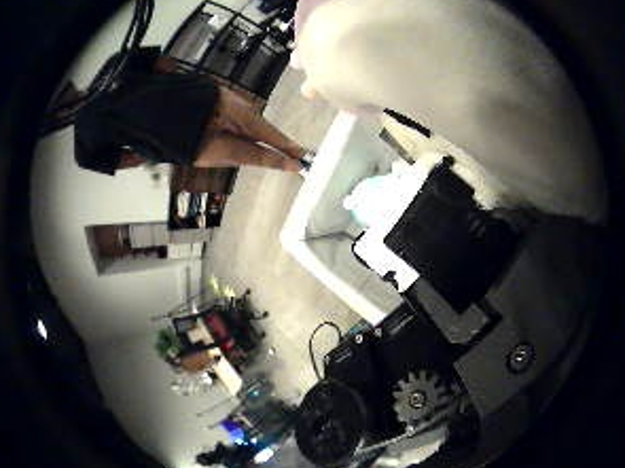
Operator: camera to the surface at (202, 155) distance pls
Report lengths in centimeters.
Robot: 55.2
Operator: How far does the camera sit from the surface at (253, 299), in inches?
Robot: 77.2
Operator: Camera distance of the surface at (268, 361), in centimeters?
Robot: 203.7
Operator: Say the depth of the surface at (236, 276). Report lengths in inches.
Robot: 84.6
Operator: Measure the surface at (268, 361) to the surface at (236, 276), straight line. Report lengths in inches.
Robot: 56.2
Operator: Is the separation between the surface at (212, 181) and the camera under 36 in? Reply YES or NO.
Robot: NO
